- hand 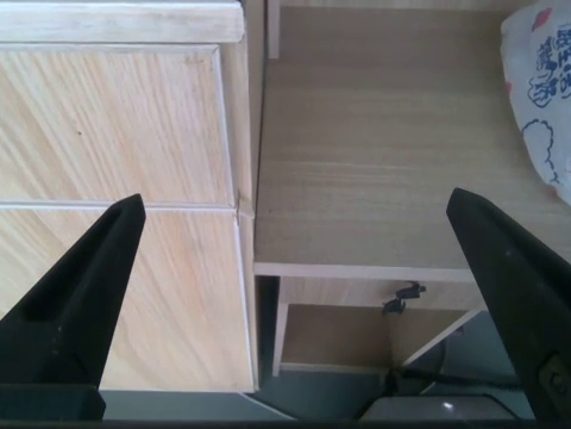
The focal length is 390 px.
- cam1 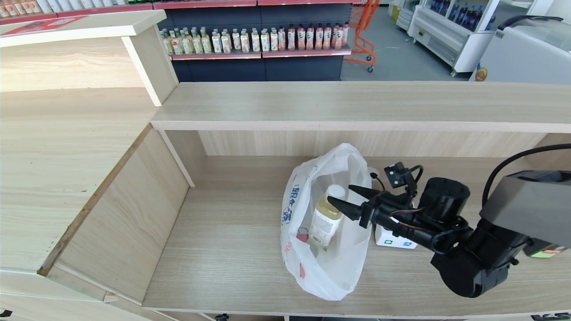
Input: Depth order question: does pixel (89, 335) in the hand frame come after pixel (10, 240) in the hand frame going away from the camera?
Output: No
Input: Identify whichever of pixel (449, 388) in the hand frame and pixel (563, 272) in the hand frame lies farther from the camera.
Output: Pixel (449, 388) in the hand frame
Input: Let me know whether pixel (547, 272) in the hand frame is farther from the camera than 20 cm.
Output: No
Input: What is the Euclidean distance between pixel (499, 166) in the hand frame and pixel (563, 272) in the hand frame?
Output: Around 42.8 cm
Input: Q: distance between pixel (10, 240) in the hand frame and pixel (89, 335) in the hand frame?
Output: Around 28.6 cm
